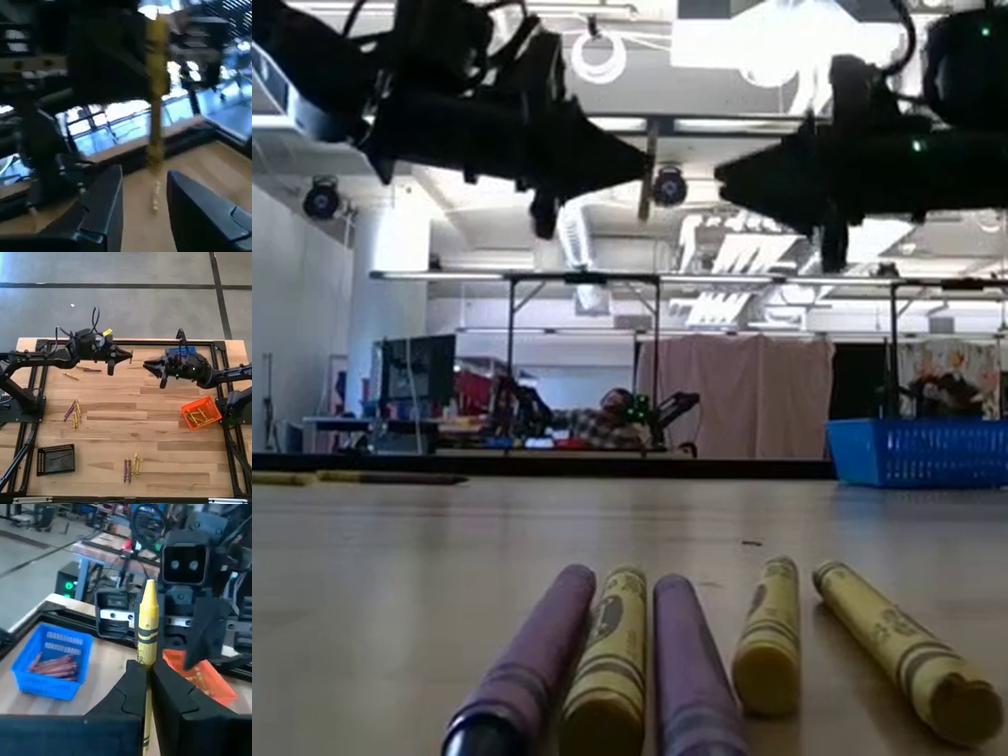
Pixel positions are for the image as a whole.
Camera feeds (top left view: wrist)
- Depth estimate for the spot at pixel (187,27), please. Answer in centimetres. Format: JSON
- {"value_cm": 23.4}
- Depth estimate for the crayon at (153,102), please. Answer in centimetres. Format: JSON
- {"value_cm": 15.5}
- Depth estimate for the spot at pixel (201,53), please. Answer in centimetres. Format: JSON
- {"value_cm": 23.6}
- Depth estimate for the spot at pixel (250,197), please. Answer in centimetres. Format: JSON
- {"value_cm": 43.8}
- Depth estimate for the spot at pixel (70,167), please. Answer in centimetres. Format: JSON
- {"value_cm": 65.1}
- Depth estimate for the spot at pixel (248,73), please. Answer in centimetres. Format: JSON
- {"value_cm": 346.7}
